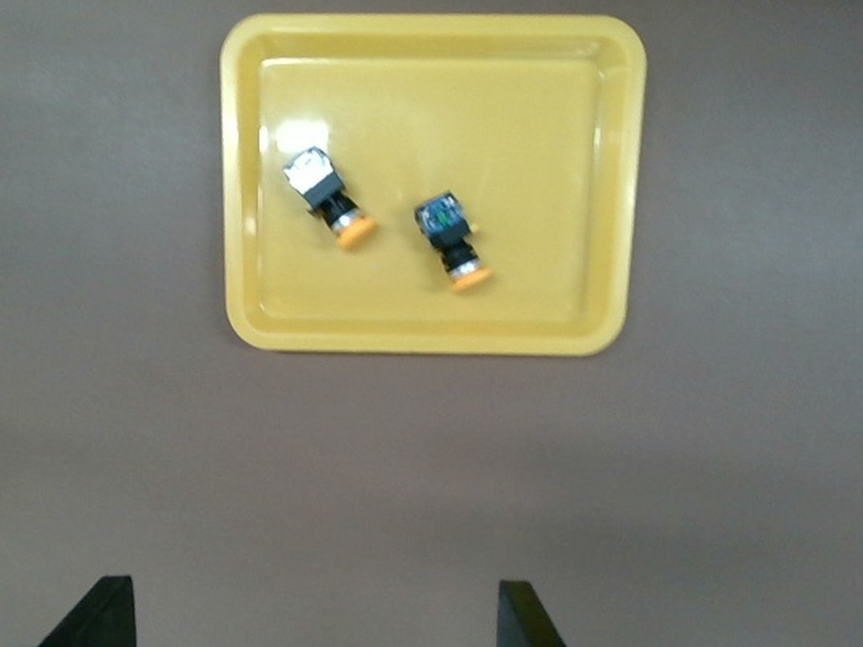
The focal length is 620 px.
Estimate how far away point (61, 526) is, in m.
0.59
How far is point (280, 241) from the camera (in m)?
0.54
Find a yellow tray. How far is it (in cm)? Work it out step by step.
Position in the image: (431, 45)
Opposite edges: (223, 181), (636, 187)
Size in the image = √((636 − 223)² + (187 − 181)²) = 413 px
Real size ≈ 33.9 cm
Depth = focal length × real size / size in the image = 620 × 33.9 / 413 = 50.9 cm
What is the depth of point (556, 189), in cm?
52.7
